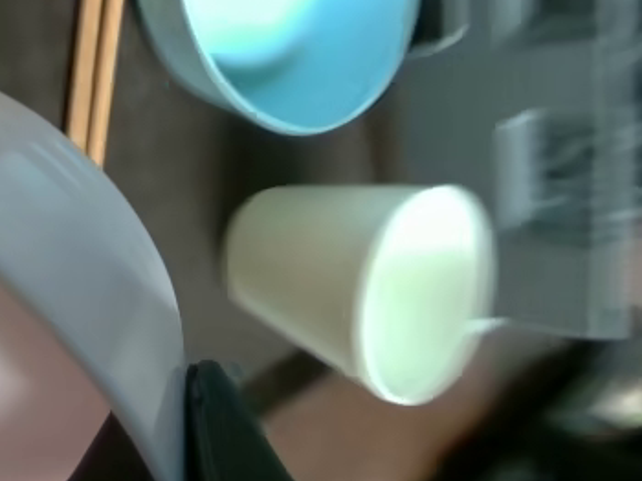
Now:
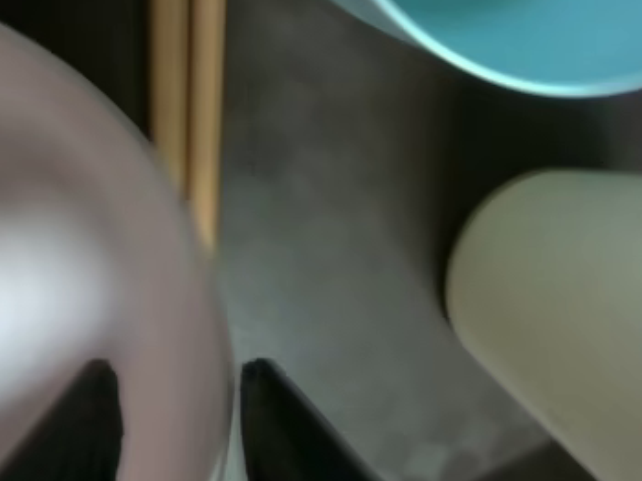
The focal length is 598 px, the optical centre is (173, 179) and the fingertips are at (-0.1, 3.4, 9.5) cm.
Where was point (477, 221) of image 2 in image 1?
[241, 211]
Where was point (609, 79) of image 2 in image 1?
[320, 123]
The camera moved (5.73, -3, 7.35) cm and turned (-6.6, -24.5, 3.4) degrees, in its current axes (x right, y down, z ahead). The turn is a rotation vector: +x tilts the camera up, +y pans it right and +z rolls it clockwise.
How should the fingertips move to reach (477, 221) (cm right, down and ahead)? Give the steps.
Match in image 1: (241, 211)
Lens distortion: small
With the camera's turn undone = (241, 211) rotated by (6.6, 24.5, -3.4) degrees = (532, 127)
Disparity in y = 127 − 221 = -94 px
Pixels from centre = 127 − 179 = -52 px
Depth = (focal length × move down − pixels from centre × move ahead) ÷ disparity = (598 × (-3) − (-52) × 7.35) ÷ (-94) = (-1794 − (-382.2)) ÷ (-94) = -1411.8 ÷ (-94) = 15.0 cm
Right of the camera = (x − centre x) × depth ÷ focal length = (477 − 173) × 15.0 ÷ 598 = 7.6 cm
Down from the camera = (y − centre y) × depth ÷ focal length = (221 − 179) × 15.0 ÷ 598 = 1.1 cm
Offset = (right, down, depth) − fingertips = (7.6, 1.1, 15.0) − (-0.1, 3.4, 9.5) = (7.7, -2.3, 5.5) cm
Between the fingers? no
